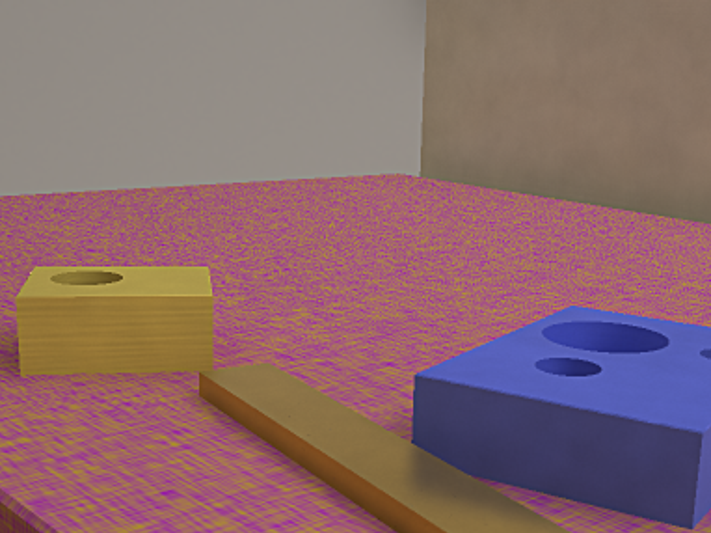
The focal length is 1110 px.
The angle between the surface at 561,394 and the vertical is 89 degrees.
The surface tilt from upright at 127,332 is 0 degrees.
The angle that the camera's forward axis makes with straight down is 79 degrees.
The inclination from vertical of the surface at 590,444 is 0 degrees.
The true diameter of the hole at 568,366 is 0.022 metres.
